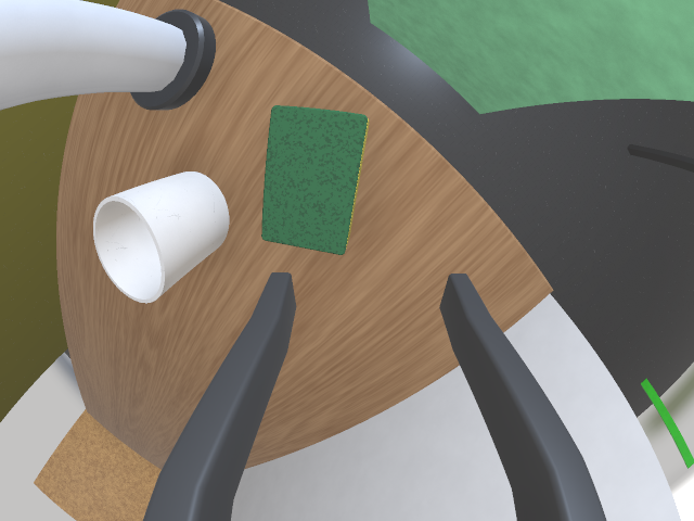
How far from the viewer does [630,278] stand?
1.051 meters

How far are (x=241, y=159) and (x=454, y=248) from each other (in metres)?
0.180

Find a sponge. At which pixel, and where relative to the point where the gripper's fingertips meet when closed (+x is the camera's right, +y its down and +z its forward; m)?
(312, 177), offset (-0.031, -0.065, 0.048)

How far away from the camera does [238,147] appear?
19.0 centimetres

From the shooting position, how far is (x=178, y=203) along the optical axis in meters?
0.159

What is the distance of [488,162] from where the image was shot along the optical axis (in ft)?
3.171

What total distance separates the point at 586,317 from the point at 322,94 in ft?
6.034

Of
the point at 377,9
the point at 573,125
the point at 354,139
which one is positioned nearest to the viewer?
the point at 354,139

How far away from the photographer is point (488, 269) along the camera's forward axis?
0.208 metres

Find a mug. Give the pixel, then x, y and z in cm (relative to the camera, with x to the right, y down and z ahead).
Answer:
(174, 226), at (-10.9, -2.1, 15.0)

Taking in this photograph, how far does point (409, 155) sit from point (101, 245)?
0.775 ft

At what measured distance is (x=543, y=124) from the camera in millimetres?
851

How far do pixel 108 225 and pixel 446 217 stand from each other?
0.839 ft

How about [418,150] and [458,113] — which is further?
[458,113]

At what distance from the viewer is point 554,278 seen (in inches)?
44.58

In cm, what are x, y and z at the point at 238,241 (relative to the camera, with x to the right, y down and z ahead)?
(-9.4, -1.6, 22.5)

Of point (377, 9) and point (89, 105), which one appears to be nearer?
point (89, 105)

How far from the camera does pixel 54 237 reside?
484 mm

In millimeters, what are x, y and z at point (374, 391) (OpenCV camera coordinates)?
(31, 146, 286)
